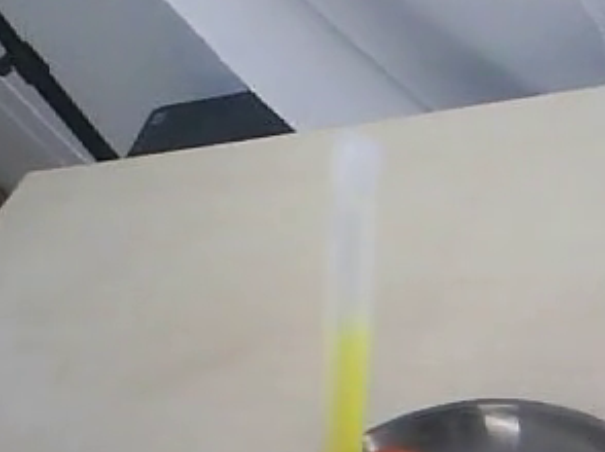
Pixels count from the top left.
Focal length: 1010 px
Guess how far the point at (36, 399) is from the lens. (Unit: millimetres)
The camera is 690 millimetres from the point at (36, 399).

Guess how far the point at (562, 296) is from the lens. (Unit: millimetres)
The camera is 493 millimetres from the point at (562, 296).

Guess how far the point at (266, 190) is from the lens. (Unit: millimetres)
The camera is 712 millimetres from the point at (266, 190).

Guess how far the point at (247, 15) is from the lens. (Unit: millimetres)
The camera is 880 millimetres from the point at (247, 15).

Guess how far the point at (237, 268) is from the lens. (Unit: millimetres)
The camera is 665 millimetres from the point at (237, 268).

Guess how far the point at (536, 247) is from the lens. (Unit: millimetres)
The camera is 526 millimetres from the point at (536, 247).

